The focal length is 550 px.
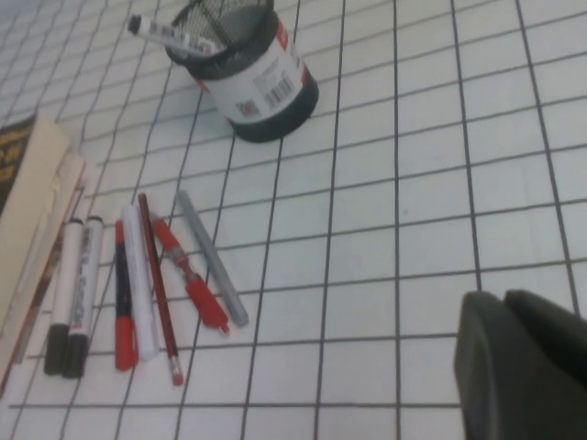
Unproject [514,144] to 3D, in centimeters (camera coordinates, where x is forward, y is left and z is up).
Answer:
(36.2, -14.8, 5.3)

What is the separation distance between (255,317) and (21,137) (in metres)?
0.305

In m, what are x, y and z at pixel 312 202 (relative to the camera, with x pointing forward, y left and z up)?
(0.410, -0.019, 0.018)

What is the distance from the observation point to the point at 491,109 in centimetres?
38.5

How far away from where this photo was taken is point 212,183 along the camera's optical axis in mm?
466

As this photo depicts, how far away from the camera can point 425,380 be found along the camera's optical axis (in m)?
0.309

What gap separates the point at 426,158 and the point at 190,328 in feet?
0.674

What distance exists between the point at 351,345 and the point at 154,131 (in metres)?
0.312

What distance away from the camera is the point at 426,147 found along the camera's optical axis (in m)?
0.391

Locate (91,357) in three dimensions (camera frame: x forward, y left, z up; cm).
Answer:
(42.1, 14.7, -9.9)

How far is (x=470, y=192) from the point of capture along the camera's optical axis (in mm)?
358

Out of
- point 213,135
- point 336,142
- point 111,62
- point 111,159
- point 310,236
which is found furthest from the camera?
point 111,62

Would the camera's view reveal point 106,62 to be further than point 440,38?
Yes

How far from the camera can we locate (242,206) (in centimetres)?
43.7

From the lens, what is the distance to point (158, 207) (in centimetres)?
48.0

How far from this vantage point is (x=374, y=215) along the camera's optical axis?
1.246 feet

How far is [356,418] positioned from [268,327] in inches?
3.38

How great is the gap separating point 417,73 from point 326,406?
0.261m

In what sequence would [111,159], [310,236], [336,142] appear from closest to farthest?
1. [310,236]
2. [336,142]
3. [111,159]

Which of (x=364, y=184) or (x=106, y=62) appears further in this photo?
(x=106, y=62)

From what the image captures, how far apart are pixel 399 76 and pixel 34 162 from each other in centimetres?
33.3

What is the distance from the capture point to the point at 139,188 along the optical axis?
0.504 m

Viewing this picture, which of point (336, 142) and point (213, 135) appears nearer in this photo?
point (336, 142)
